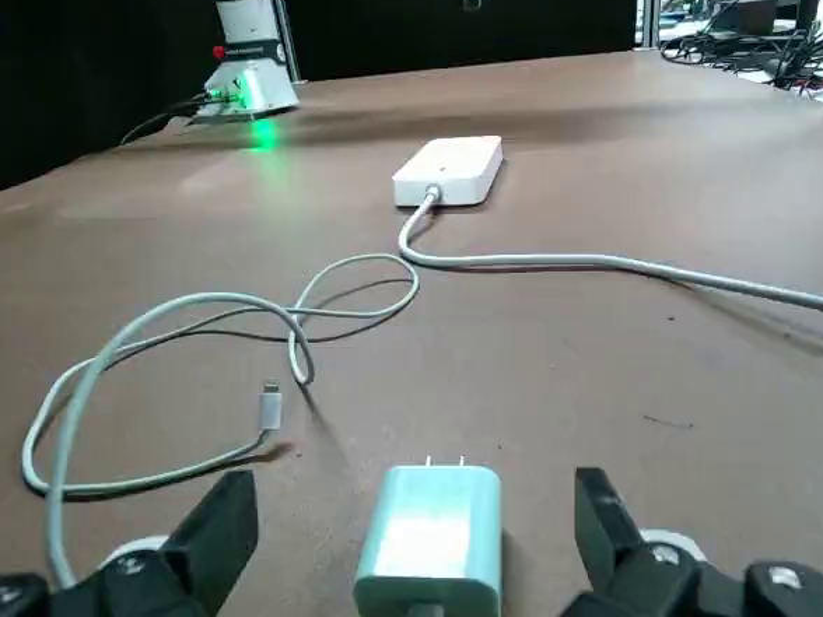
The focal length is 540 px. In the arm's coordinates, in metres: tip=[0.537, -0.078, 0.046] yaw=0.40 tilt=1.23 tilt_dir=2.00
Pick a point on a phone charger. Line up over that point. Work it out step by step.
Phone charger: at (430, 542)
Spot straight below the gripper: (428, 526)
Offset right in the picture ≈ 0.001 m
Offset up in the picture ≈ -0.005 m
Picture right, in the arm's axes = (cos(yaw), sin(yaw)) = (cos(0.40), sin(0.40)) = (0.921, 0.389)
Picture up, in the arm's axes = (-sin(yaw), cos(yaw)) = (-0.389, 0.921)
Move = offset right × picture right + offset up × picture up = 0.001 × (0.921, 0.389) + (-0.005) × (-0.389, 0.921) = (0.003, -0.004) m
New position = tip + move = (0.537, -0.078) + (0.003, -0.004) = (0.540, -0.082) m
Length of the move = √(0.003² + (-0.004)²) = 0.005 m
Lined up to begin with (within 0.02 m)? 0.005 < 0.02, so yes
